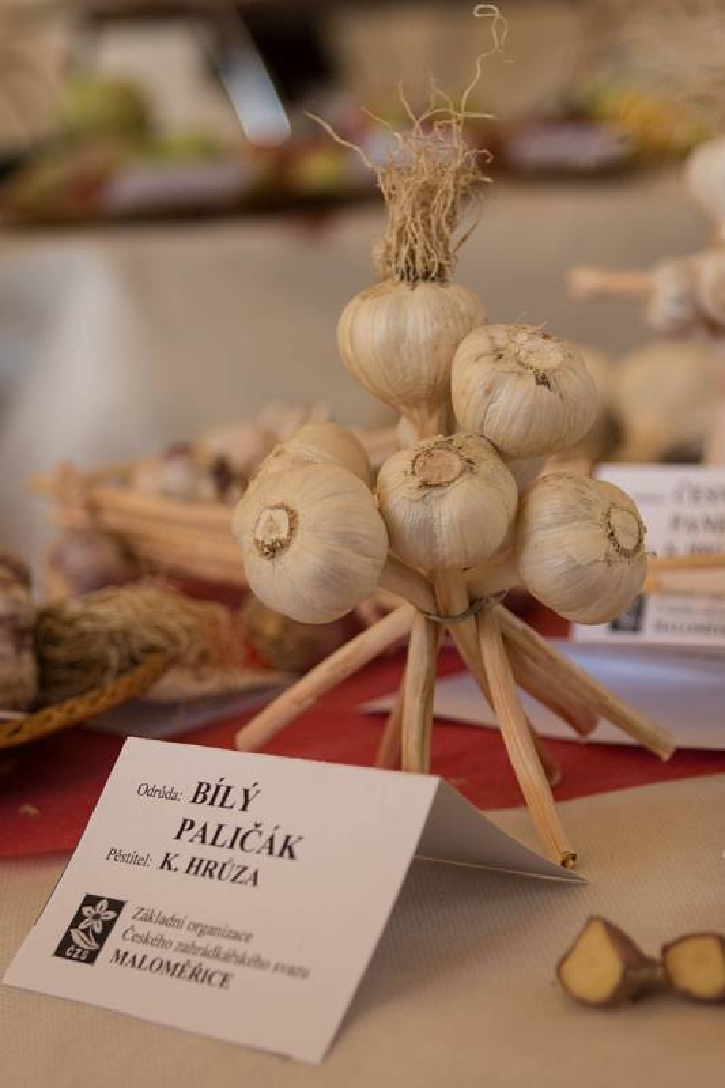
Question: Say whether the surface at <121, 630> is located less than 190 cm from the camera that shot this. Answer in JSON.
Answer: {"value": true}

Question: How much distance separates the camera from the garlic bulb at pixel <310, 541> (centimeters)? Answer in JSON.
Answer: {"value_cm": 69.1}

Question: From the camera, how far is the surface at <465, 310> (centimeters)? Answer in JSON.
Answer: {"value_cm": 72.9}

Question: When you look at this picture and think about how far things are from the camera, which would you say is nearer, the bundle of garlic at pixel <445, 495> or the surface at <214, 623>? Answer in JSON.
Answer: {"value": "bundle of garlic at pixel <445, 495>"}

